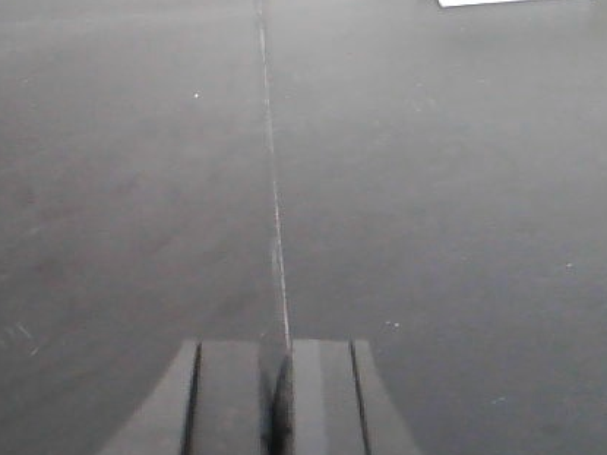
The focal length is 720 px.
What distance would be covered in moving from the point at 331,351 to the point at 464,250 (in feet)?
0.834

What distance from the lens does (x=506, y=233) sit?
14.16 inches

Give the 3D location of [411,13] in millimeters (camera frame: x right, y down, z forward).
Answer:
(90, -178, 602)

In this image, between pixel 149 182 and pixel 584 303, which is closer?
pixel 584 303

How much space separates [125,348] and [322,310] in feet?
0.283

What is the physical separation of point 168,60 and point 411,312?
0.320 metres

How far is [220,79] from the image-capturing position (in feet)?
1.693

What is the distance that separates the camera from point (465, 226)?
0.365 m

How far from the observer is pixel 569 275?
33.4 centimetres

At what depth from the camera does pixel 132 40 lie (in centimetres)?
58.2

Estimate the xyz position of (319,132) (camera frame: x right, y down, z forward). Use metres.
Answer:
(0.010, -0.059, 0.447)

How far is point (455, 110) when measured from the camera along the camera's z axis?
462mm

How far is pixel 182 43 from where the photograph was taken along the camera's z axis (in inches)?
22.56

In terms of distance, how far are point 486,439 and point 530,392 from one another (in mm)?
30

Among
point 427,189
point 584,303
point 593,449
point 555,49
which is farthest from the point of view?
point 555,49

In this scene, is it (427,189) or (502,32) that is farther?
(502,32)

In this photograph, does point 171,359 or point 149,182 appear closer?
point 171,359

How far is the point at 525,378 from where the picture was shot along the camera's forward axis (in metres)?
0.286

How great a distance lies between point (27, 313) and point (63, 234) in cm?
6.0

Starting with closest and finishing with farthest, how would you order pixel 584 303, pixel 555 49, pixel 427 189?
pixel 584 303 → pixel 427 189 → pixel 555 49

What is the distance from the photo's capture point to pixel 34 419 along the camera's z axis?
0.276 meters

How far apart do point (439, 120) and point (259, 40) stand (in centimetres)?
18.9

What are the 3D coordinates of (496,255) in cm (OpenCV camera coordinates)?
(9.1, 1.3, 34.6)
